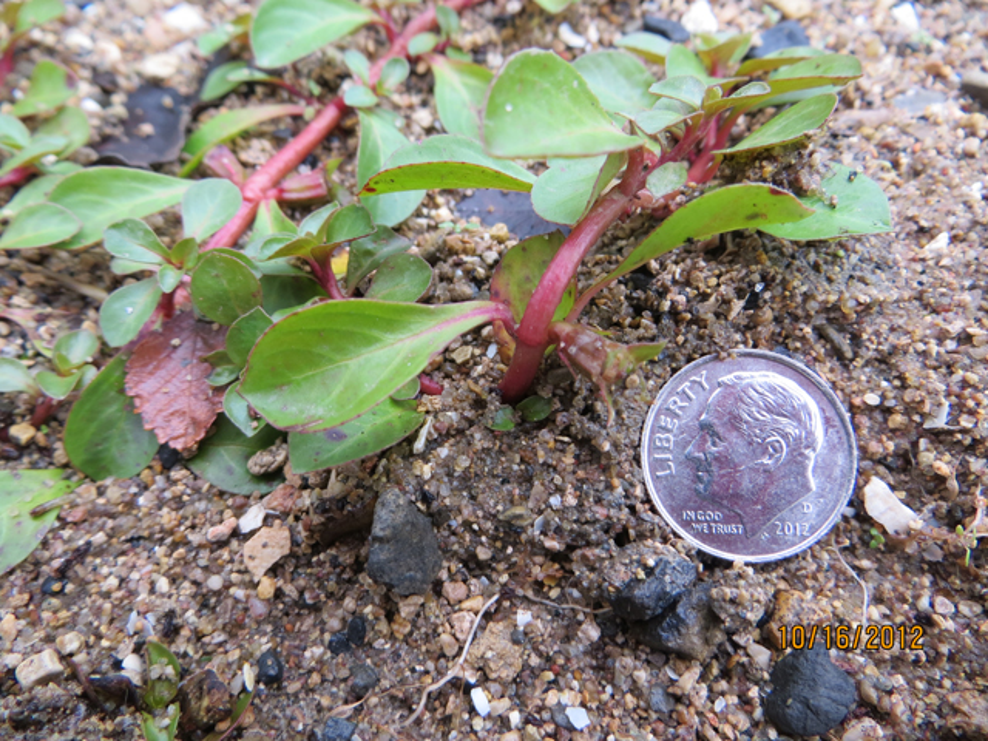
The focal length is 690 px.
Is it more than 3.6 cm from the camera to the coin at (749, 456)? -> Yes
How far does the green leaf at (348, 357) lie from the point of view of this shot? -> 5.1 cm
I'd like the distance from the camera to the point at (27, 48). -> 8.2 cm
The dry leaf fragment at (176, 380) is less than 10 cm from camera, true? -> Yes
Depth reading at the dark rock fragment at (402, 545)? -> 5.5 cm
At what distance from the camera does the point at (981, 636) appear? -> 5.6 cm
